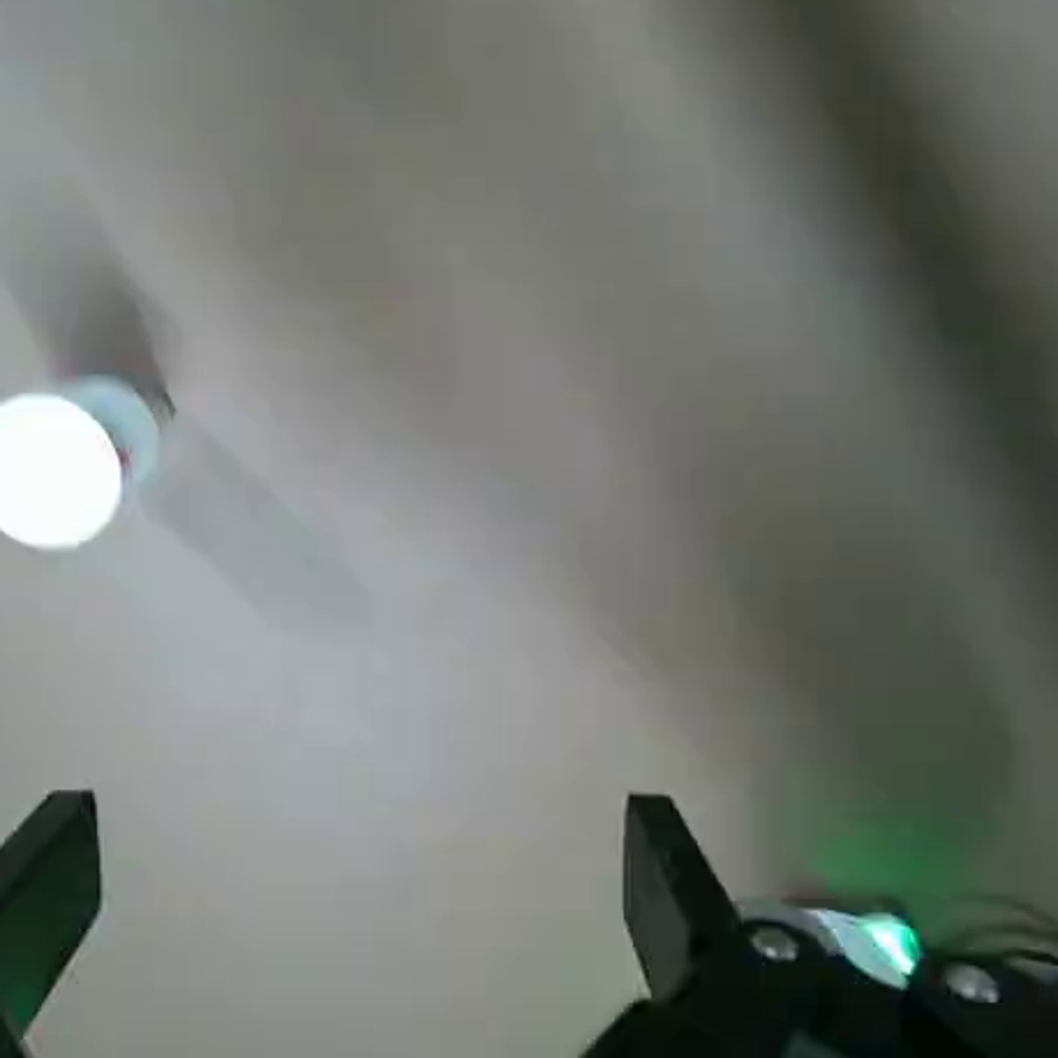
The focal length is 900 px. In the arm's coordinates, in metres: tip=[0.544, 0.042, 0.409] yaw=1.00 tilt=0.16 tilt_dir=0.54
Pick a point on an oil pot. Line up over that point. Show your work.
Oil pot: at (47, 470)
Going straight down, the gripper lands at: (317, 469)
Offset right in the picture: about -0.112 m
Offset up in the picture: about 0.029 m
Picture right, in the arm's axes = (cos(yaw), sin(yaw)) = (cos(1.00), sin(1.00)) = (0.540, 0.841)
Picture up, in the arm's axes = (-sin(yaw), cos(yaw)) = (-0.841, 0.540)
Move = offset right * picture right + offset up * picture up = -0.112 * (0.540, 0.841) + 0.029 * (-0.841, 0.540) = (-0.085, -0.079) m
Goal = tip + move = (0.544, 0.042) + (-0.085, -0.079) = (0.459, -0.037) m
Distance to move = sqrt((-0.085)^2 + (-0.079)^2) = 0.116 m
Lined up before the move (within 0.02 m)? 0.116 >= 0.02, so no
